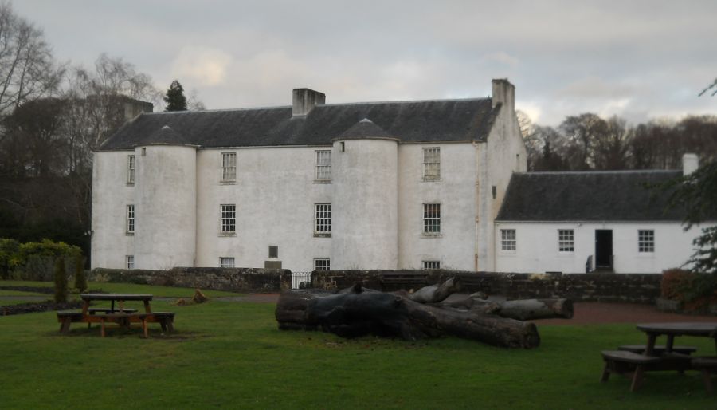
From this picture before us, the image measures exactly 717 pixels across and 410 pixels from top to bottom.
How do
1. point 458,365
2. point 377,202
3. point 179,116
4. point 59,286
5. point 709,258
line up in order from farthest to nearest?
point 179,116
point 377,202
point 59,286
point 458,365
point 709,258

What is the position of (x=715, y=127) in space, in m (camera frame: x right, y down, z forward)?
(31.05, -6.75, 78.12)

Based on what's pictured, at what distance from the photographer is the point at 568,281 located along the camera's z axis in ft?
93.5

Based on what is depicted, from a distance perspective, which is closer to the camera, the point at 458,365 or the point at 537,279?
the point at 458,365

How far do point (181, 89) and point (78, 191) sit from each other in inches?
664

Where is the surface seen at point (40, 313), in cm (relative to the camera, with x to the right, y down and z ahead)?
(-833, 282, 2352)

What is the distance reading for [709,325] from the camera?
43.1 ft

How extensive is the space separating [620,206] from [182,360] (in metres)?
33.5

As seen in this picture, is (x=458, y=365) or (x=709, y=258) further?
(x=458, y=365)

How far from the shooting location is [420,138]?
4559cm

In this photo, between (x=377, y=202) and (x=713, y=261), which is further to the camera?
(x=377, y=202)

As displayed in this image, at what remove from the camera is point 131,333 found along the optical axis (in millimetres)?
18578

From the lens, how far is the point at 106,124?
66.3 m

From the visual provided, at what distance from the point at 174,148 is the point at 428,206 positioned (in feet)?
46.0

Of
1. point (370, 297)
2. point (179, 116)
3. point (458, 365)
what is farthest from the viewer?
point (179, 116)

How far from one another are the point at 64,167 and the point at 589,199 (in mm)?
39370

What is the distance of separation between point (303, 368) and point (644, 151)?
231 feet

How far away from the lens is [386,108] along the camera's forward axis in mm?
48781

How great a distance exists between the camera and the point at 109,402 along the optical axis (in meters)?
11.7

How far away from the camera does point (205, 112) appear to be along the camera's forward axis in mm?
53219

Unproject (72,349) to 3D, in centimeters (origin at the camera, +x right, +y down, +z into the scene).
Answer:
(-507, 256, 1590)

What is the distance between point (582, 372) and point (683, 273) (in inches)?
493

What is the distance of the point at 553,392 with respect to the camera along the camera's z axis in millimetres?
12445
